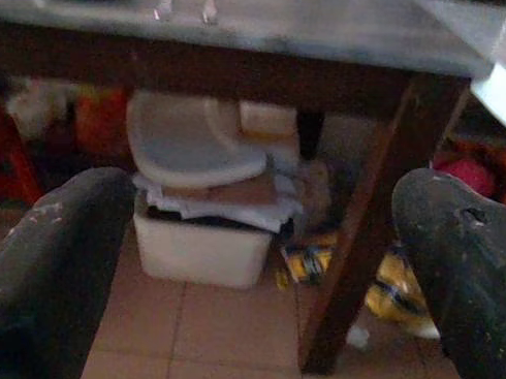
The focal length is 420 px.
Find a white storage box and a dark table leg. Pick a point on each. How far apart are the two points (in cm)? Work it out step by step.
White storage box: at (177, 250), depth ≈ 93.3 cm
Dark table leg: at (406, 139), depth ≈ 51.0 cm
Offset across the image ≈ 41.1 cm
Depth offset = 93.3 - 51.0 = 42.3 cm
Straight-line distance = sqrt(offset across the image^2 + depth offset^2) = sqrt(41.1^2 + 42.3^2) = 59.0 cm
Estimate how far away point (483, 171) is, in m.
0.88
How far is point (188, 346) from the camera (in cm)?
87.8
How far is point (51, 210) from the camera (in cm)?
7.4
